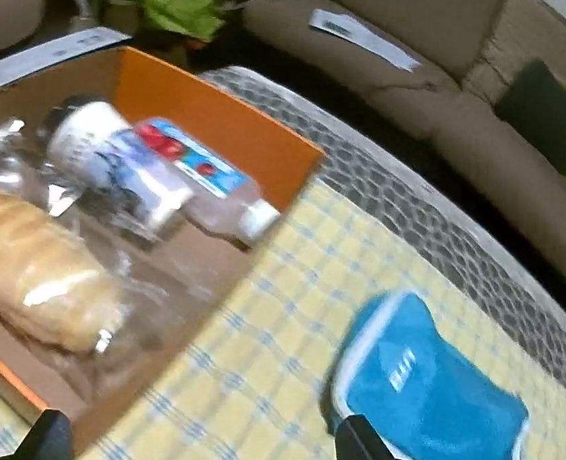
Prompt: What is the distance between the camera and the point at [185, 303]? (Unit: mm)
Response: 247

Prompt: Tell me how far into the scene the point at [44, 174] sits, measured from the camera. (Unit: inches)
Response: 10.2

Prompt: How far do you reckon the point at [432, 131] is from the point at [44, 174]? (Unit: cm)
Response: 95.7

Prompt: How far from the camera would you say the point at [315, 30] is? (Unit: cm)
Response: 102.1

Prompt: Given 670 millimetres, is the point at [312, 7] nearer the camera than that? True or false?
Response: False

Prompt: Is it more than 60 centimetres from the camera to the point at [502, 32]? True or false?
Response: True

